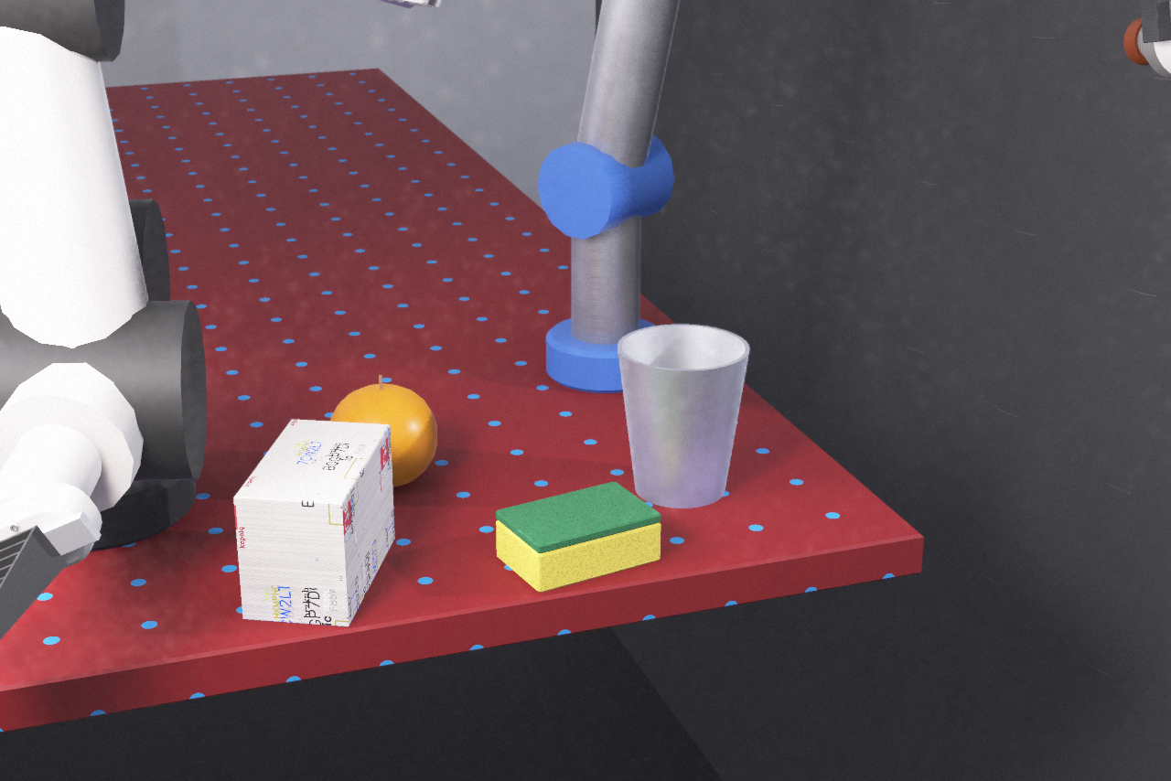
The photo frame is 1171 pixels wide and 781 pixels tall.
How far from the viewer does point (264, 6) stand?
433.8 centimetres

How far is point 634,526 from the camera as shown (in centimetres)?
114.7

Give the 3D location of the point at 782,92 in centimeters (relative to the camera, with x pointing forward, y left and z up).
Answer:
(208.4, -22.6, 34.1)

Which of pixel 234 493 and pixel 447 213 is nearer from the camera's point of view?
pixel 234 493

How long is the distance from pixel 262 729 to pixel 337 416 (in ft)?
4.992

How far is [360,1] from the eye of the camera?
4.357 meters

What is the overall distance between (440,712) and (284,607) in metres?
1.651

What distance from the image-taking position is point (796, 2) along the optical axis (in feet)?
6.633

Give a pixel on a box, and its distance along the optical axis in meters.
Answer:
[315,522], 1.064 meters

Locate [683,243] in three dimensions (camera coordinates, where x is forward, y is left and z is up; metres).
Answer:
(2.431, -0.132, 0.196)

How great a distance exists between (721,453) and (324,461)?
27.9 cm

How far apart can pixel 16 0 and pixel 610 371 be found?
0.578 meters

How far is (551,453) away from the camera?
1.326 metres

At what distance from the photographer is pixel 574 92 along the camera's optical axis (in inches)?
176.87

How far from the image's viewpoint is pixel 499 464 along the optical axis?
1308 mm

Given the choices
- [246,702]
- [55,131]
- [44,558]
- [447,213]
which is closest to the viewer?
[44,558]

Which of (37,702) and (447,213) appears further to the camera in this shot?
(447,213)

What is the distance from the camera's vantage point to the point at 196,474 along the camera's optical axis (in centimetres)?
108.9
